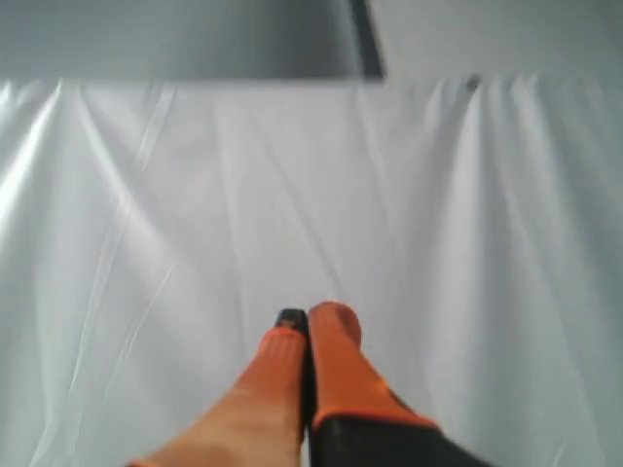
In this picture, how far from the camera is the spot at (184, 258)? 0.635 m
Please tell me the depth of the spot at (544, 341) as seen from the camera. 0.623 m
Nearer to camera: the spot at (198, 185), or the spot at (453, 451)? the spot at (453, 451)
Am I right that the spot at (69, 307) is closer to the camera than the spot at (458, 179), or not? yes
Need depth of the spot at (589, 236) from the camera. 0.689 m
